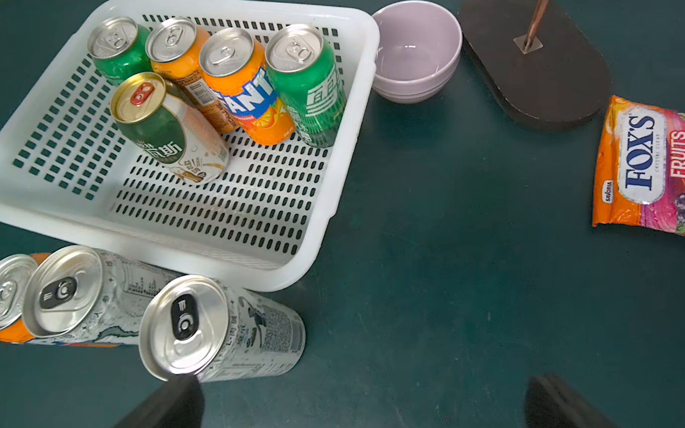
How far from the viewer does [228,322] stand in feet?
0.646

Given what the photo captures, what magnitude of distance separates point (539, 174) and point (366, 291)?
21.6 centimetres

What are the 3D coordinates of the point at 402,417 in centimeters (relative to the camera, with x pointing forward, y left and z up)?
(29.4, -5.2, -16.1)

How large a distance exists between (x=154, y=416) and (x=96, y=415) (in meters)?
0.352

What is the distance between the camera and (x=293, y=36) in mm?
317

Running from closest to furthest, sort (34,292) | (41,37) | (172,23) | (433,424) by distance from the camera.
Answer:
(34,292) < (433,424) < (172,23) < (41,37)

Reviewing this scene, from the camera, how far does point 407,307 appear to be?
1.069 ft

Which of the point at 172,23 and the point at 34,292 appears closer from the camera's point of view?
the point at 34,292

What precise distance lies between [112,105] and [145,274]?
168 millimetres

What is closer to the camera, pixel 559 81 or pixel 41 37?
pixel 559 81

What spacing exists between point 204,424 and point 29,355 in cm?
21.5

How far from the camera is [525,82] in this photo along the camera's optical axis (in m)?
0.374

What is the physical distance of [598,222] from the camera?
31.5cm

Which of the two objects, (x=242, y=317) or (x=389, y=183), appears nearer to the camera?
(x=242, y=317)

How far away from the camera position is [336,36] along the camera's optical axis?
1.156ft

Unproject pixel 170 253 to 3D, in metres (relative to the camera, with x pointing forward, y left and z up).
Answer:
(0.267, 0.131, -0.028)

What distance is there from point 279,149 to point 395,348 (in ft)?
0.822

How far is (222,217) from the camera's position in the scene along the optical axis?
0.398m

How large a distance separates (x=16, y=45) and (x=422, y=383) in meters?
0.819

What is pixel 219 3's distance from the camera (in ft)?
1.236

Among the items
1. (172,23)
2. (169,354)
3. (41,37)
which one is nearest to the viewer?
(169,354)

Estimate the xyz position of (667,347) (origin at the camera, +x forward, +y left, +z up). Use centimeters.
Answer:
(27.7, -27.4, -10.5)

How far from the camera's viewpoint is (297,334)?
31.1 centimetres
